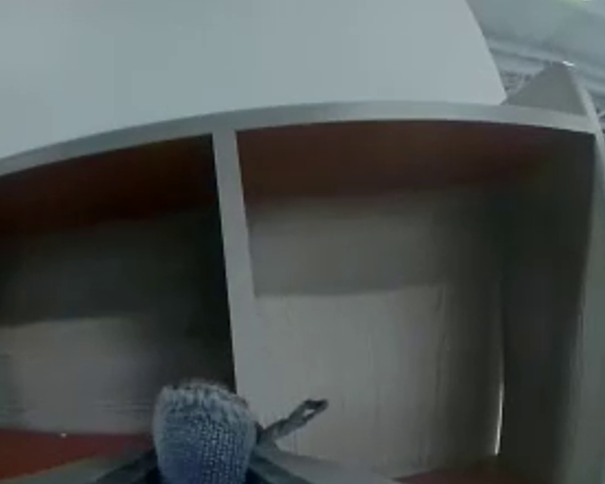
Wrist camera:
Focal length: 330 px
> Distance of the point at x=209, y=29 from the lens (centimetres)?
The estimated depth of the point at x=209, y=29 from the camera is 32.0 centimetres.
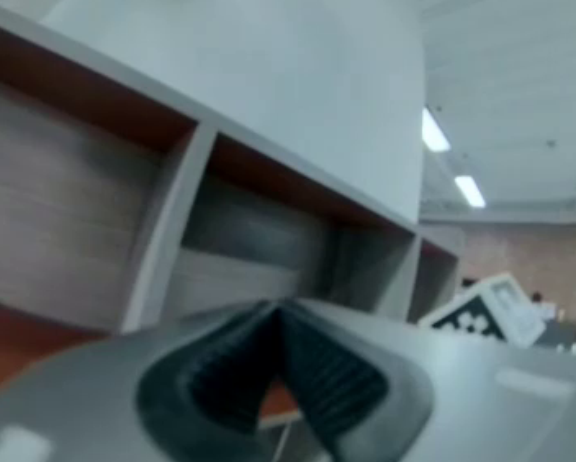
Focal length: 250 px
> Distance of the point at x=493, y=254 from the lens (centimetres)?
The estimated depth of the point at x=493, y=254 from the camera is 414.0 centimetres.
